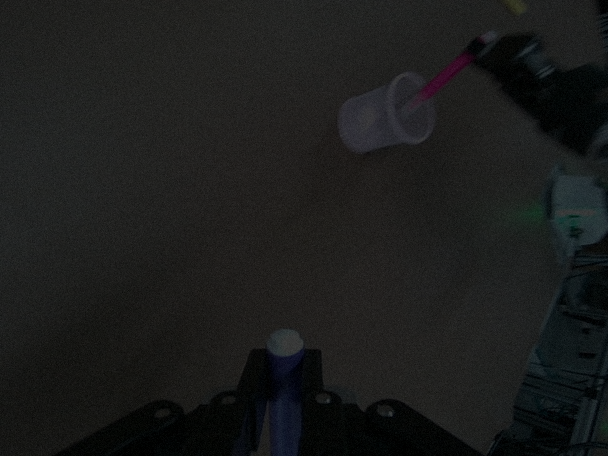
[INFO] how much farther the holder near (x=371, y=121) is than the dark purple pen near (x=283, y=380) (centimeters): 34.4
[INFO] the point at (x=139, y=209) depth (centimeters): 36.5
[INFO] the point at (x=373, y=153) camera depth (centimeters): 56.8
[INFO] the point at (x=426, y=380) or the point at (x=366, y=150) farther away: point at (x=426, y=380)
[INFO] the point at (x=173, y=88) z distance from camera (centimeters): 38.6
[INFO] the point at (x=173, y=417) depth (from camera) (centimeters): 10.8
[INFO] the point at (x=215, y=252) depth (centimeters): 41.2
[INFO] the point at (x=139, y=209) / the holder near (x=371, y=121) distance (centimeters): 30.9
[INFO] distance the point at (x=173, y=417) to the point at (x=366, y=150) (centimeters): 48.6
